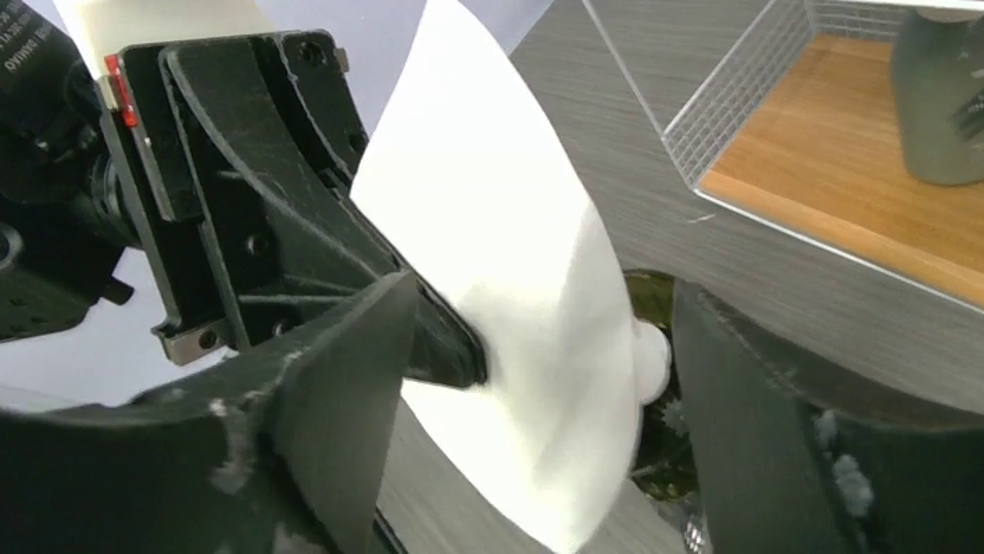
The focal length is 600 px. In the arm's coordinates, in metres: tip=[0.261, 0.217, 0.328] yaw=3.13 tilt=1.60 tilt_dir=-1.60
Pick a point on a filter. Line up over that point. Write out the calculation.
Filter: at (516, 290)
Where the gripper would land: (540, 290)
Offset right in the picture ≈ -0.005 m
Offset up in the picture ≈ 0.000 m
Picture right, in the arm's axes = (cos(yaw), sin(yaw)) = (cos(3.13), sin(3.13)) = (-1.000, 0.012)
Picture up, in the arm's axes = (-sin(yaw), cos(yaw)) = (-0.012, -1.000)
Move = offset right * picture right + offset up * picture up = -0.005 * (-1.000, 0.012) + 0.000 * (-0.012, -1.000) = (0.005, 0.000) m
New position = tip + move = (0.261, 0.217) + (0.005, 0.000) = (0.266, 0.217) m
Length of the move = sqrt(0.005^2 + 0.000^2) = 0.005 m
Lined up before the move (within 0.02 m)? 0.005 < 0.02, so yes
